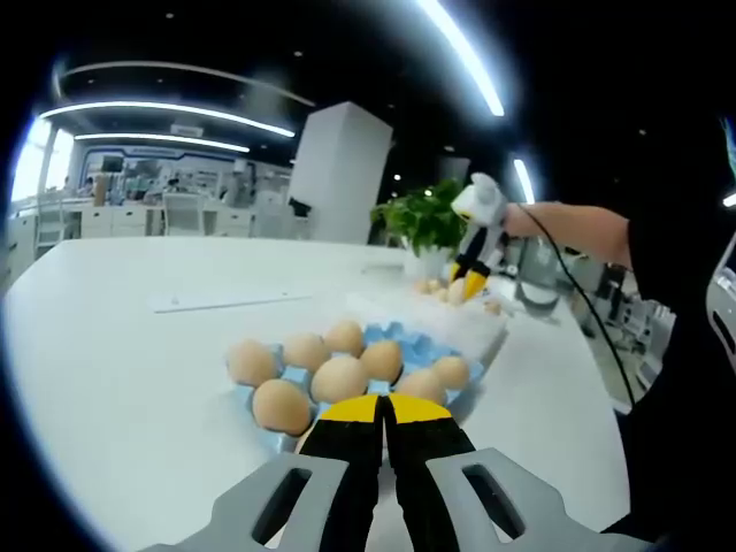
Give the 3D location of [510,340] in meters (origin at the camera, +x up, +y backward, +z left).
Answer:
(-0.126, -0.445, -0.273)

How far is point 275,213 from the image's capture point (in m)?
2.062

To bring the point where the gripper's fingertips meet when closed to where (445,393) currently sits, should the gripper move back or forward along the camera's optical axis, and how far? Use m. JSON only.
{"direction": "forward", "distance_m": 0.058}

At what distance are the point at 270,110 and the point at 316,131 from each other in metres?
1.215

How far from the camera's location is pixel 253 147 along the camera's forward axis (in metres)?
3.711

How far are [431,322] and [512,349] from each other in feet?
0.603

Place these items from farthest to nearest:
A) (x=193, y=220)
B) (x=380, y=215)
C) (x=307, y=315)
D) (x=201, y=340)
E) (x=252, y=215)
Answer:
1. (x=252, y=215)
2. (x=193, y=220)
3. (x=380, y=215)
4. (x=307, y=315)
5. (x=201, y=340)

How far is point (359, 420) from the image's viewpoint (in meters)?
0.082

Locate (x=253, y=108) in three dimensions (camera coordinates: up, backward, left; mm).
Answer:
(2982, -3056, 2173)

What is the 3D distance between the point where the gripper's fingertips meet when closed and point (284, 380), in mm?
89

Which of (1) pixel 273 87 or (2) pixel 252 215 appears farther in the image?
(1) pixel 273 87

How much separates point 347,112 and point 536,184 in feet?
11.593

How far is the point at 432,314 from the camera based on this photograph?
1.385 feet

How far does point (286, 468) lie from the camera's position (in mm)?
49

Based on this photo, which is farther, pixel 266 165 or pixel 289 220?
pixel 266 165

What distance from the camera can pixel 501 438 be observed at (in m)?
0.181

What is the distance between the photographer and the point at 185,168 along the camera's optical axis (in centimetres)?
306.2

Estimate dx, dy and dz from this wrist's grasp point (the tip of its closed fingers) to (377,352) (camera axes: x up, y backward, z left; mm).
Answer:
(-16, -93, -2)

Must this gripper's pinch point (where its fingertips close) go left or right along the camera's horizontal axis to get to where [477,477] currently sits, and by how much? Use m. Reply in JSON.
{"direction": "right", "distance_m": 0.031}

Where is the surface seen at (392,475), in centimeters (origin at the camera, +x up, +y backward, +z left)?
(-13.8, -13.2, -1.0)

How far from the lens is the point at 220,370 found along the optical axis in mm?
194

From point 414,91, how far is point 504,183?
223.1 centimetres

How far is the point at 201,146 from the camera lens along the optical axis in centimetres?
311.7

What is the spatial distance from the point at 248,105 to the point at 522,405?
188.77 inches

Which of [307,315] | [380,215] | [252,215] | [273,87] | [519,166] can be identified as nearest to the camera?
[307,315]

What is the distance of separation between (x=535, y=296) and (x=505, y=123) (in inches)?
124.13

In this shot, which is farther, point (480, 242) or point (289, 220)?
point (289, 220)
